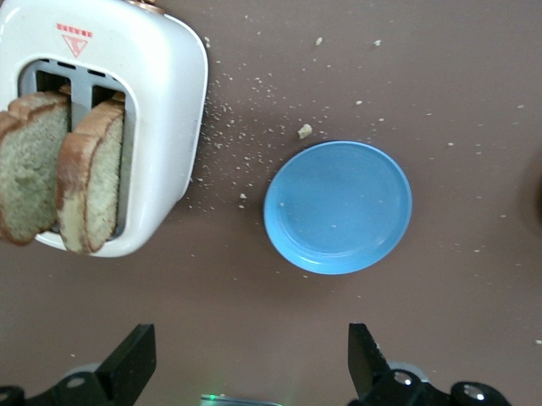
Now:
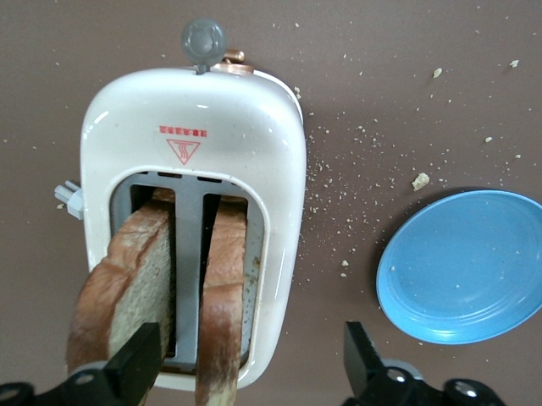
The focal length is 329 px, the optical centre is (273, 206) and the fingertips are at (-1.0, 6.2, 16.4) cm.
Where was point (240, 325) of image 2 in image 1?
[90, 156]
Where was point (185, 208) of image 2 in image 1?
[78, 94]
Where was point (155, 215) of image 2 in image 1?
[54, 96]
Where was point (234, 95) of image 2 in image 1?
[114, 9]
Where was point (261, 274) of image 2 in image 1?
[133, 153]
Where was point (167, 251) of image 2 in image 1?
[64, 129]
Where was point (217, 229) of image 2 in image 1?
[96, 108]
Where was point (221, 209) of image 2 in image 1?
[108, 101]
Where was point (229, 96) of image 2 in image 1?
[110, 9]
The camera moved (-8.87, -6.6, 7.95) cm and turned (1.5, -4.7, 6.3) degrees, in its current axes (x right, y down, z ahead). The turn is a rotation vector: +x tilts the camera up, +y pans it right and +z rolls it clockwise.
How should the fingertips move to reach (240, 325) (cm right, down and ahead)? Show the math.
Match in image 1: (90, 156)
Lens distortion: small
Without the rotation = (90, 156) rotated by (-1.5, 4.7, -6.3) degrees = (121, 185)
Disparity in y = 185 - 325 = -140 px
Pixels from centre = 185 - 206 = -21 px
Depth = (focal length · move down - pixels from centre · move ahead) / disparity = (329 · (-6.6) - (-21) · 7.95) / (-140) = (-2171.4 - (-166.95)) / (-140) = -2004.45 / (-140) = 14.3 cm
Right of the camera = (x - centre x) · depth / focal length = (240 - 273) · 14.3 / 329 = -1.4 cm
Down from the camera = (y - centre y) · depth / focal length = (325 - 206) · 14.3 / 329 = 5.2 cm
Offset = (right, down, depth) - fingertips = (-1.4, 5.2, 14.3) - (-1.0, 6.2, 16.4) = (-0.4, -1.0, -2.1) cm
Is that point where the fingertips would close? maybe
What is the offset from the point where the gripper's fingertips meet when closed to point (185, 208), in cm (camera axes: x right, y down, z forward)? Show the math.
Match in image 1: (78, 94)
Lens distortion: small
Without the rotation = (78, 94) rotated by (-1.5, 4.7, -6.3) degrees = (104, 128)
Disparity in x = 104 - 185 = -81 px
Pixels from centre = 104 - 273 = -169 px
Depth = (focal length · move right - pixels from centre · move ahead) / disparity = (329 · (-8.87) - (-169) · 7.95) / (-81) = (-2918.23 - (-1343.55)) / (-81) = -1574.68 / (-81) = 19.4 cm
Right of the camera = (x - centre x) · depth / focal length = (185 - 273) · 19.4 / 329 = -5.2 cm
Down from the camera = (y - centre y) · depth / focal length = (208 - 206) · 19.4 / 329 = 0.1 cm
Offset = (right, down, depth) - fingertips = (-5.2, 0.1, 19.4) - (-1.0, 6.2, 16.4) = (-4.2, -6.1, 3.0) cm
Is that point where the fingertips would close? no
